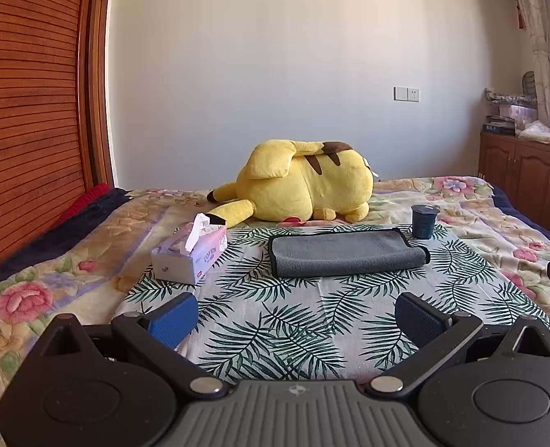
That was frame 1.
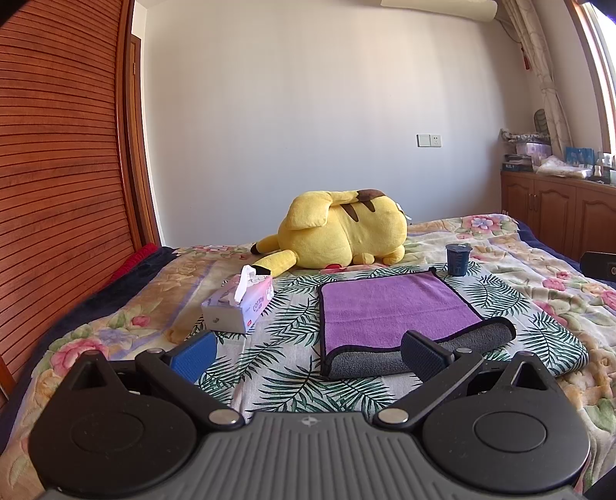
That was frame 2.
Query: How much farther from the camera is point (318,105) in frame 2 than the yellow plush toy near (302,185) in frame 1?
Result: 75.9 cm
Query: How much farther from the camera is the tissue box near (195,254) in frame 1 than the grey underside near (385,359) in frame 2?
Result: 14.0 cm
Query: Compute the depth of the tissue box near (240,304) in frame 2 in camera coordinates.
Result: 46.9 cm
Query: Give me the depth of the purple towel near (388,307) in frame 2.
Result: 50.9 cm
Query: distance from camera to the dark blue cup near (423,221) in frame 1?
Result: 61.4 cm
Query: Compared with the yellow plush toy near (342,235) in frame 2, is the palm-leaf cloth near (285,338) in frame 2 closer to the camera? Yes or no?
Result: yes
